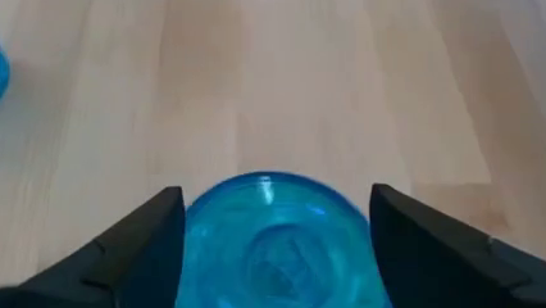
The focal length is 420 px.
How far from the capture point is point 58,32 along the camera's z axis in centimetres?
24.7

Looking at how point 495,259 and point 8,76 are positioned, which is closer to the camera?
point 495,259

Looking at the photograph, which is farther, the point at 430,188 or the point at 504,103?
the point at 504,103

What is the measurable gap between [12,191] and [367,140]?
0.194 meters

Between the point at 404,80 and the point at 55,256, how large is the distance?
0.223 m

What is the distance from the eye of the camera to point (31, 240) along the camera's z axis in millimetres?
191

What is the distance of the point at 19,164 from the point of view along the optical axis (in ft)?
0.675

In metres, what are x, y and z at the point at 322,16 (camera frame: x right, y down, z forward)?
(0.033, -0.095, 0.285)

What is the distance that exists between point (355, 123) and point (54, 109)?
174mm

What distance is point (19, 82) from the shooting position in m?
0.227

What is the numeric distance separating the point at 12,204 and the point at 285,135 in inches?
5.81

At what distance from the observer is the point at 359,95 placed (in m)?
0.259

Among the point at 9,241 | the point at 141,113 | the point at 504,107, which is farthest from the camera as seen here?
the point at 504,107

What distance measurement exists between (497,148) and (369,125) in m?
0.076

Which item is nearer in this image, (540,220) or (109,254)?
(109,254)

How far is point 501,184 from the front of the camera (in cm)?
24.5

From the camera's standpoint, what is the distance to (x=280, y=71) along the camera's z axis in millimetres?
258

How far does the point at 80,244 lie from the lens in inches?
7.62

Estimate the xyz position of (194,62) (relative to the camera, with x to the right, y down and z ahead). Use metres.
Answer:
(-0.049, -0.057, 0.252)

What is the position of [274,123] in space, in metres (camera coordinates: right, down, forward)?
(0.000, -0.018, 0.241)

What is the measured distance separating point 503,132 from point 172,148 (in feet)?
0.643

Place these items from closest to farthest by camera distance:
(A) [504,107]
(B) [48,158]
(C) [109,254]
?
(C) [109,254]
(B) [48,158]
(A) [504,107]

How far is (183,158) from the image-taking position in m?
0.222
